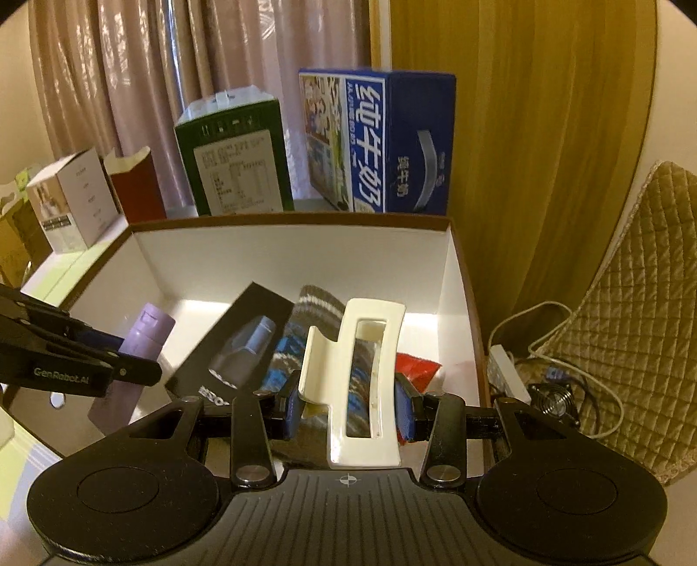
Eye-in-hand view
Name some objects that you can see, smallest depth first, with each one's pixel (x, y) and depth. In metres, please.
black box: [235, 355]; 0.244 m
red plastic packet: [420, 372]; 0.250 m
striped knitted sock: [315, 306]; 0.263 m
blue milk carton box: [377, 141]; 0.317 m
green cardboard box: [231, 143]; 0.331 m
white cardboard box: [193, 270]; 0.336 m
white power strip: [501, 372]; 0.548 m

